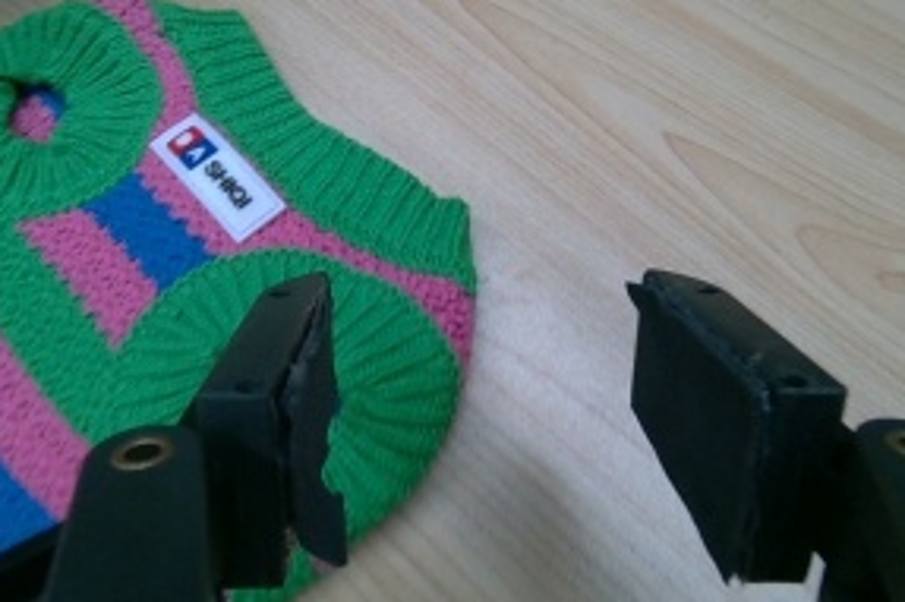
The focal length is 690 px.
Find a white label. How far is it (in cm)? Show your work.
Location: (193, 149)
Edge pixels: (197, 194), (239, 156)
Size in pixels = sqrt((239 - 197)^2 + (194 - 156)^2) = 57 px
Real size: about 1.4 cm
Distance from the camera = focal length * real size / size in pixels = 690 * 1.4 / 57 = 16.9 cm
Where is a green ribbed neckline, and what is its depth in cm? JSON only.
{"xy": [361, 196], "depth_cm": 16.2}
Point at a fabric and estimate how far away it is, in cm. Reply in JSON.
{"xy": [14, 285], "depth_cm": 15.4}
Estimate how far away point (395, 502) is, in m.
0.13
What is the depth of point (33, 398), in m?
0.14
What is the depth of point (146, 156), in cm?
17.0
